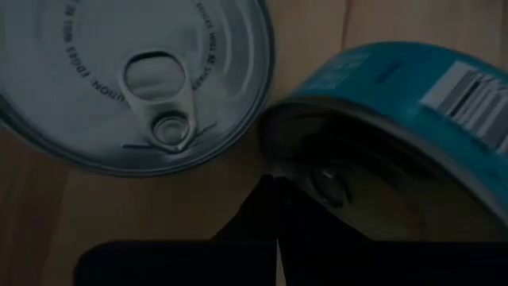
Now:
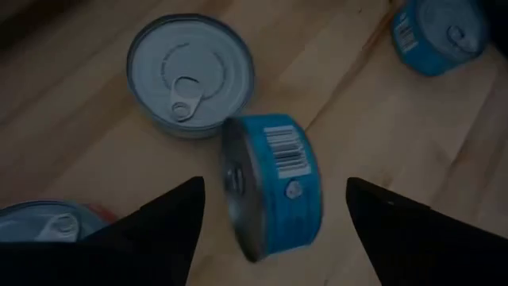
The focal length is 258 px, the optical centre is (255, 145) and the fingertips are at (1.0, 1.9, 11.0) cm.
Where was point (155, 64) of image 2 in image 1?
[55, 64]
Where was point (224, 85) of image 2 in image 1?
[216, 39]
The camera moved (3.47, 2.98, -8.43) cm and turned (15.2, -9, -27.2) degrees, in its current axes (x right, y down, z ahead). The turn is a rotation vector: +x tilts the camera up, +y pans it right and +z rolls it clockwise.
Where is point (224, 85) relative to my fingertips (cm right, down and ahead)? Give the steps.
Match in image 1: (216, 39)
Lens distortion: small
With the camera's turn undone = (216, 39) rotated by (-15.2, 9, 27.2) degrees = (291, 114)
Disparity in x = 291 − 224 = 67 px
Pixels from centre = 291 − 255 = 36 px
Depth = (focal length × move right − pixels from centre × move ahead) / disparity = (258 × 3.47 − 36 × (-8.43)) / 67 = (895.26 − (-303.48)) / 67 = 1198.74 / 67 = 17.9 cm
Right of the camera = (x − centre x) × depth / focal length = (224 − 255) × 17.9 / 258 = -2.2 cm
Down from the camera = (y − centre y) × depth / focal length = (85 − 145) × 17.9 / 258 = -4.2 cm
Offset = (right, down, depth) − fingertips = (-2.2, -4.2, 17.9) − (1.0, 1.9, 11.0) = (-3.2, -6.1, 6.9) cm
If I closed now, would that point be between the fingertips? no
